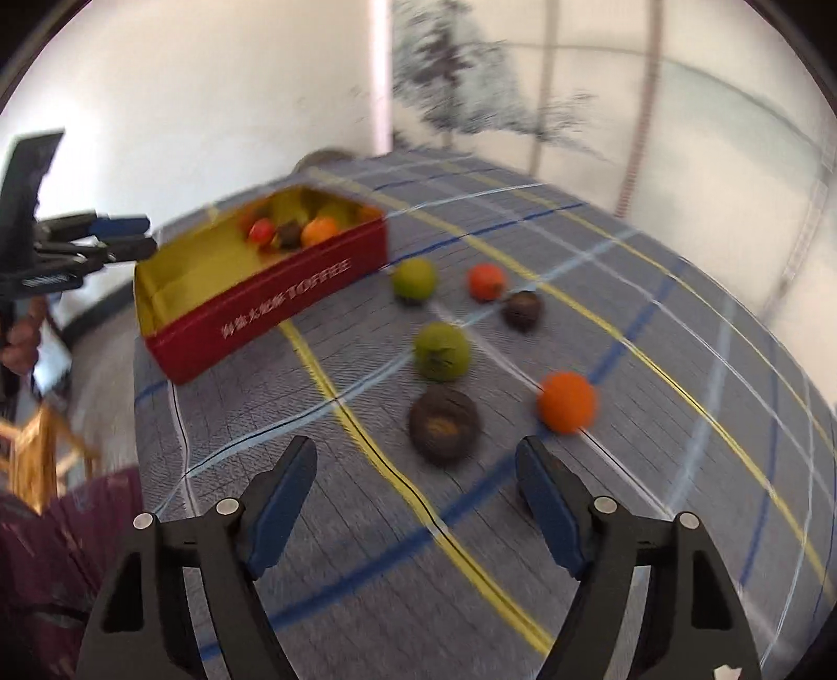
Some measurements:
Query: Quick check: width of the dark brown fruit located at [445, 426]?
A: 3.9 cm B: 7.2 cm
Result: A: 3.9 cm
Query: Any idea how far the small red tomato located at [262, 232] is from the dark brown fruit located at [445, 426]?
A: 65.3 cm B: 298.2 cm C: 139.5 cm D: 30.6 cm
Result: D: 30.6 cm
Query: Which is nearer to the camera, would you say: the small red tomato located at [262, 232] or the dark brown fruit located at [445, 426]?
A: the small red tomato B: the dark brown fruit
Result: B: the dark brown fruit
